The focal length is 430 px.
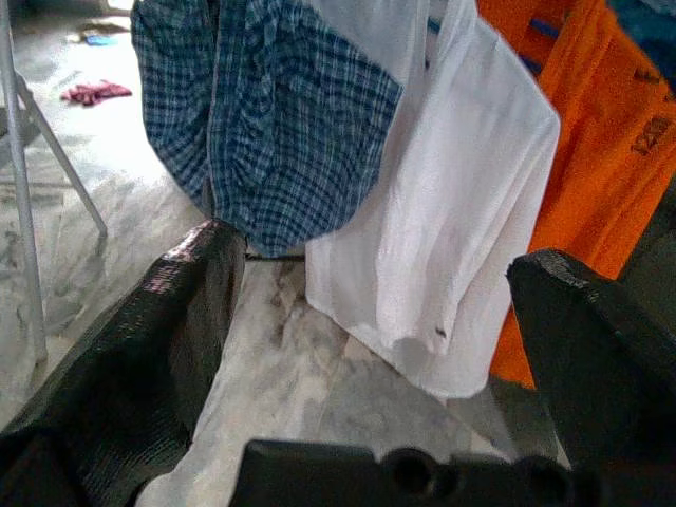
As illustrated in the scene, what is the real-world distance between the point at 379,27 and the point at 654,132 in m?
0.342

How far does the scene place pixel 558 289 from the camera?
82 mm

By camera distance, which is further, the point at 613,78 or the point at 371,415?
the point at 371,415

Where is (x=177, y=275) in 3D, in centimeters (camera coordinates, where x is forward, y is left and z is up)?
(7.2, 2.7, -0.5)

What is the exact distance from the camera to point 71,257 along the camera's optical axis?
1120mm

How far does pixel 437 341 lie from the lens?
2.401ft

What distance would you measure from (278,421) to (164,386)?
2.835 ft

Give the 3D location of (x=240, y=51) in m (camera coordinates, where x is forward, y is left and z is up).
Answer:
(0.450, 0.101, 0.207)

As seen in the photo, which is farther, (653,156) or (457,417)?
(457,417)

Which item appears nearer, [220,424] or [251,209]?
[251,209]

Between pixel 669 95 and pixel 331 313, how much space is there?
0.777 m

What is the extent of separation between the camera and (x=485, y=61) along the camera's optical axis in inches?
18.93

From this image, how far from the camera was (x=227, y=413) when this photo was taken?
0.860 meters

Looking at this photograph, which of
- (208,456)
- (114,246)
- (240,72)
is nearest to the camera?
(240,72)

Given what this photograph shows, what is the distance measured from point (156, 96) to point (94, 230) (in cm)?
78.7

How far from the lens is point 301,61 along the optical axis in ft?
1.424

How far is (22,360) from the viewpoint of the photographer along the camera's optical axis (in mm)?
893

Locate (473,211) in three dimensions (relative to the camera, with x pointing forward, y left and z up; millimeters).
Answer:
(569, -182, 48)

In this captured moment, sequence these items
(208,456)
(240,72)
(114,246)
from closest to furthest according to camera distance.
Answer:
1. (240,72)
2. (208,456)
3. (114,246)

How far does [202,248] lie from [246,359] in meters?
0.927

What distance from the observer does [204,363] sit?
0.078 meters

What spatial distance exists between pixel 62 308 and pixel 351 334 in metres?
0.678

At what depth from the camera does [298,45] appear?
1.395 ft
